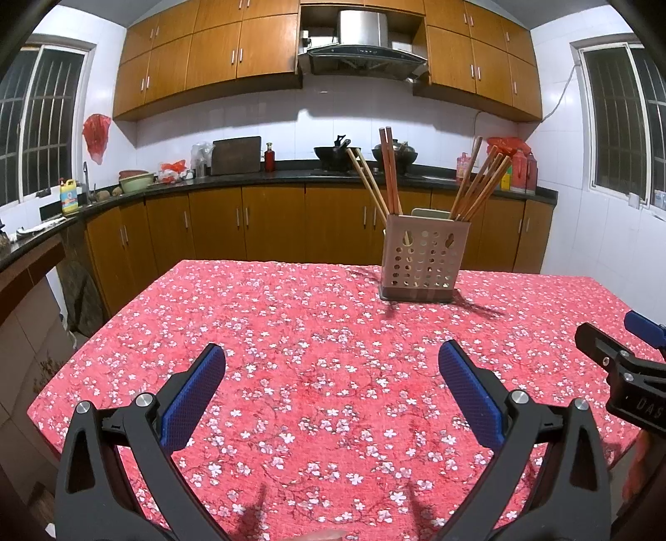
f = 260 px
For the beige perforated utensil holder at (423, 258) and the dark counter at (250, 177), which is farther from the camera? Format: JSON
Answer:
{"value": "dark counter"}
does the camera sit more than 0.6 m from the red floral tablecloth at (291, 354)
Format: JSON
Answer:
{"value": false}
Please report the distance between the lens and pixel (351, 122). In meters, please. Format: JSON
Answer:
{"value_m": 1.8}
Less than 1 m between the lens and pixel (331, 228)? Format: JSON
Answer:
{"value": false}
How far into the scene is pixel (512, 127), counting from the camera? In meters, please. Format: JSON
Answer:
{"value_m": 1.7}
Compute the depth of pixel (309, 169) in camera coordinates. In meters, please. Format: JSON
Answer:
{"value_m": 1.8}
